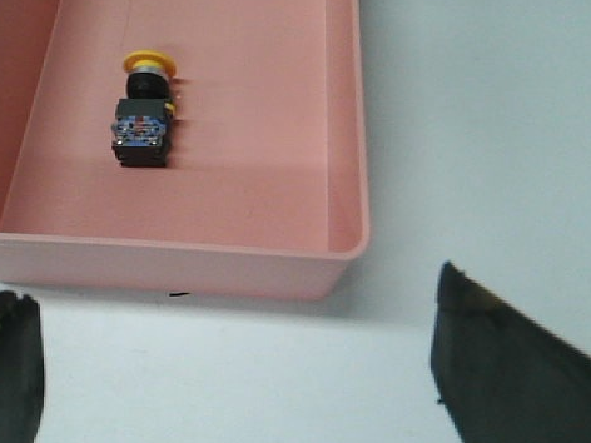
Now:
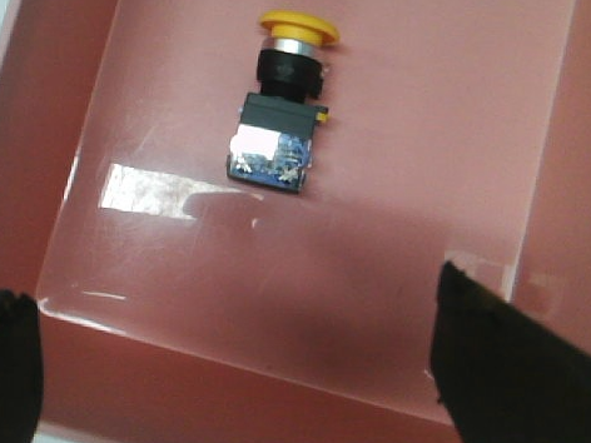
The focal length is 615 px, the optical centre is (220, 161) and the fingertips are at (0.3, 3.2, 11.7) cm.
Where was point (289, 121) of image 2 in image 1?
[148, 109]
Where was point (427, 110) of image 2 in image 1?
[245, 105]
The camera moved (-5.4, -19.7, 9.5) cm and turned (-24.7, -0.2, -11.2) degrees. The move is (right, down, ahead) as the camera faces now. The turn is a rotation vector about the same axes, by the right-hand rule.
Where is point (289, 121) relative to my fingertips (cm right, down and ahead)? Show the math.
Same point in image 1: (148, 109)
Lens distortion: small
With the camera's turn undone = (148, 109) rotated by (24.7, 0.2, 11.2) degrees = (182, -201)
Parallax in y = -201 - 121 = -322 px
Pixels from centre = -201 - 161 = -362 px
Depth = (focal length × move down - pixels from centre × move ahead) / parallax = (615 × (-19.7) - (-362) × 9.5) / (-322) = (-12115.5 - (-3439)) / (-322) = -8676.5 / (-322) = 26.9 cm
Right of the camera = (x - centre x) × depth / focal length = (289 - 220) × 26.9 / 615 = 3.0 cm
Down from the camera = (y - centre y) × depth / focal length = (121 - 161) × 26.9 / 615 = -1.7 cm
From the fingertips = (right, down, depth) - fingertips = (3.0, -1.7, 26.9) - (0.3, 3.2, 11.7) = (2.7, -4.9, 15.2) cm
If I closed now, would that point be between the fingertips? no
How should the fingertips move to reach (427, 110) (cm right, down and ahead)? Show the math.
Same point in image 1: (245, 105)
Lens distortion: small
With the camera's turn undone = (245, 105) rotated by (24.7, 0.2, 11.2) degrees = (292, -183)
Parallax in y = -183 - 110 = -293 px
Pixels from centre = -183 - 161 = -344 px
Depth = (focal length × move down - pixels from centre × move ahead) / parallax = (615 × (-19.7) - (-344) × 9.5) / (-293) = (-12115.5 - (-3268)) / (-293) = -8847.5 / (-293) = 30.2 cm
Right of the camera = (x - centre x) × depth / focal length = (427 - 220) × 30.2 / 615 = 10.2 cm
Down from the camera = (y - centre y) × depth / focal length = (110 - 161) × 30.2 / 615 = -2.5 cm
From the fingertips = (right, down, depth) - fingertips = (10.2, -2.5, 30.2) - (0.3, 3.2, 11.7) = (9.9, -5.7, 18.5) cm
If I closed now, would that point be between the fingertips? no
